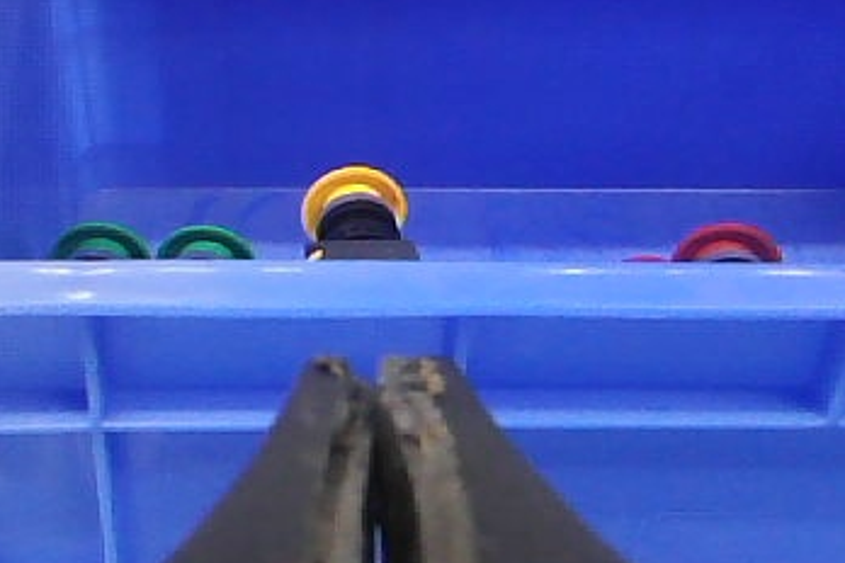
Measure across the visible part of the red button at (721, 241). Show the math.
Actual size: about 3.2 cm
Edges: (681, 240), (776, 243)
Apparent size = sqrt((776 - 681)^2 + (243 - 240)^2) = 95 px
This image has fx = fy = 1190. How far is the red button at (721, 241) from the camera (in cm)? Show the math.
Depth = focal length * actual size / apparent size = 1190 * 3.2 / 95 = 40.1 cm
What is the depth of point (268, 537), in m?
0.083
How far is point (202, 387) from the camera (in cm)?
21.2
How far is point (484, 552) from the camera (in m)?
0.079
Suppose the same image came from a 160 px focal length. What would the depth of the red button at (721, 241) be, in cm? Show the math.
Depth = focal length * actual size / apparent size = 160 * 3.2 / 95 = 5.4 cm
